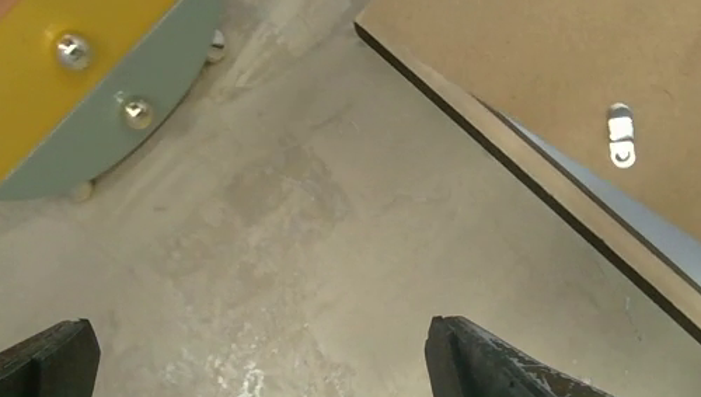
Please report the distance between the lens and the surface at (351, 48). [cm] 46.1 centimetres
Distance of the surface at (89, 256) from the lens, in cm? 44.4 centimetres
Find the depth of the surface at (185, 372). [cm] 40.4 centimetres
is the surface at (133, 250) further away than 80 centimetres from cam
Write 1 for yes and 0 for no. 0
